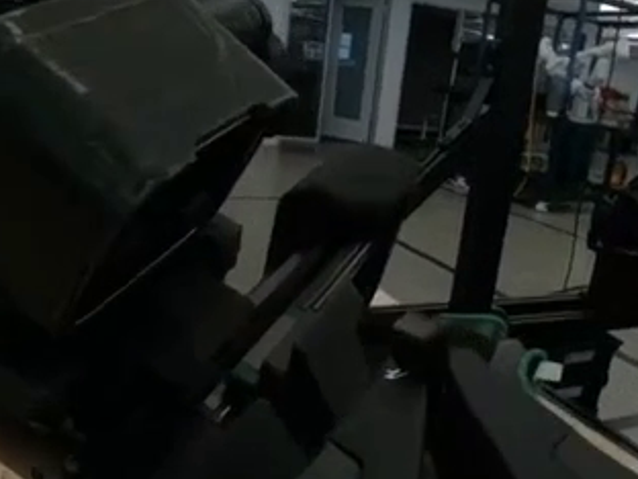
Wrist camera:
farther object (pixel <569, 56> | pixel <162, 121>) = pixel <569, 56>
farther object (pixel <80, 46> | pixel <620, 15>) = pixel <620, 15>
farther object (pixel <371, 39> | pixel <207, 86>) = pixel <371, 39>
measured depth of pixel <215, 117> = 11.6 centimetres
